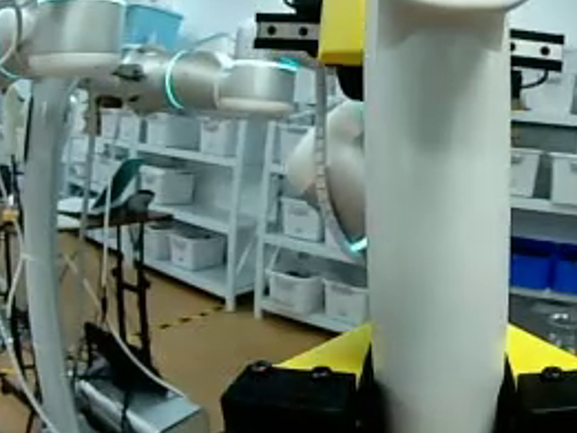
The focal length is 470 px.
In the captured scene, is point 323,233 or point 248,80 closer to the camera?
point 248,80

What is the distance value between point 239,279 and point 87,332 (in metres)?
1.877

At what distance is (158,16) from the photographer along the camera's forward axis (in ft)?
11.366

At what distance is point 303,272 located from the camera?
3.052 meters

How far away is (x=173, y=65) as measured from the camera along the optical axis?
922 mm

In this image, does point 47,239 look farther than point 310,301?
No

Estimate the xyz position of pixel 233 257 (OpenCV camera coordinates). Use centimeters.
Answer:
(-36.3, 26.1, 299.4)

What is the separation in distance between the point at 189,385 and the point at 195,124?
6.674 feet

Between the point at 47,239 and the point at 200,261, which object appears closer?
the point at 47,239

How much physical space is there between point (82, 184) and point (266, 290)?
7.575 feet

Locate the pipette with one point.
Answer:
(436,197)

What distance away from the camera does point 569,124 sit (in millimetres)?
1813

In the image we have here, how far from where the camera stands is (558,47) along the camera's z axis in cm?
16.0

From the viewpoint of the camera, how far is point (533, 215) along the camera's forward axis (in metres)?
2.426

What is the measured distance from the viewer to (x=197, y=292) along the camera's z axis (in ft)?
10.802

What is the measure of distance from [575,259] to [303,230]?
154.7cm

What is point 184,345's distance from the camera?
7.946 feet

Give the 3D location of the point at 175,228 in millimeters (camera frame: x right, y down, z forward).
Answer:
(-892, 108, 3590)
